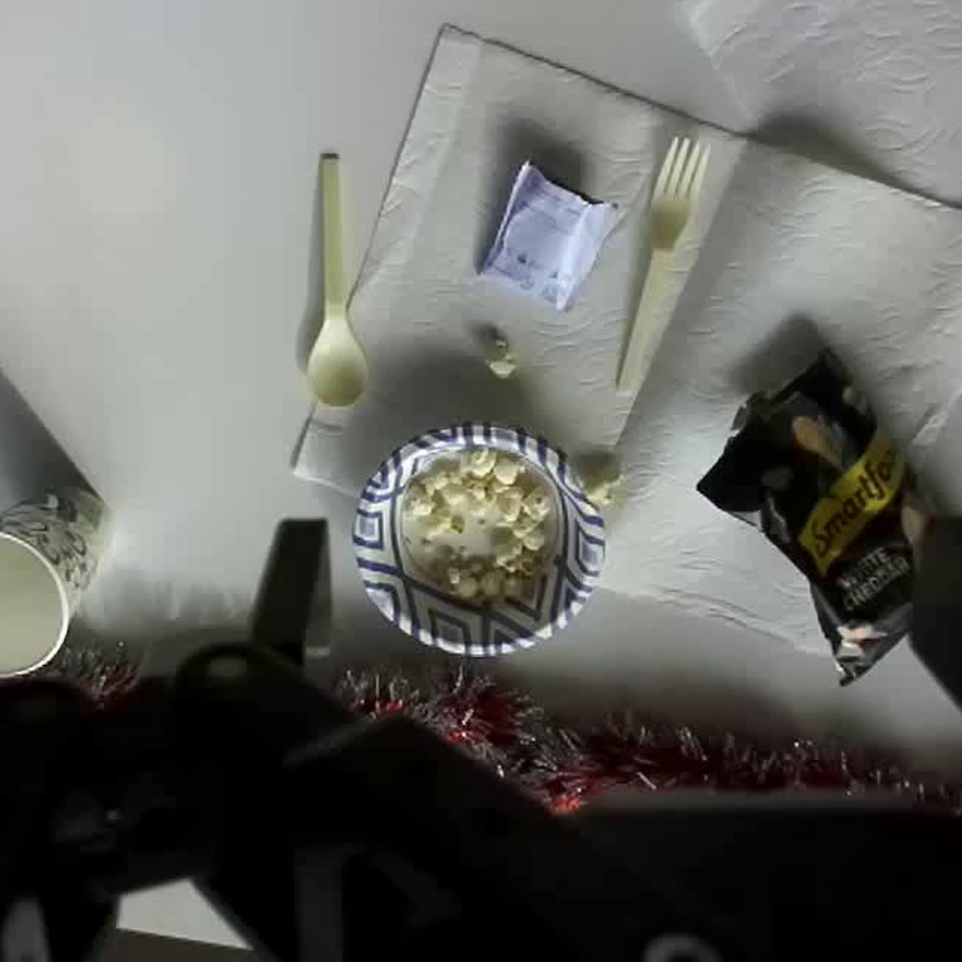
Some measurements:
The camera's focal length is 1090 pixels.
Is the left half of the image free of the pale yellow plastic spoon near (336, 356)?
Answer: No.
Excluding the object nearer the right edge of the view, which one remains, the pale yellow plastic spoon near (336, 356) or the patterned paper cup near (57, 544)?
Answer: The patterned paper cup.
